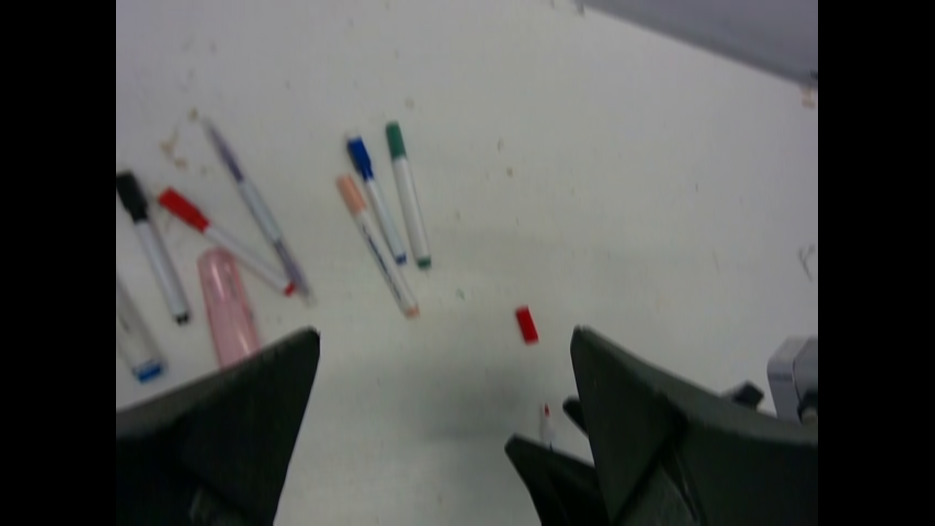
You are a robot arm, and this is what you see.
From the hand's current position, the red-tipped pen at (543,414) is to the right.
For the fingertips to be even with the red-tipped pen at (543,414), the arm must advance 73 millimeters.
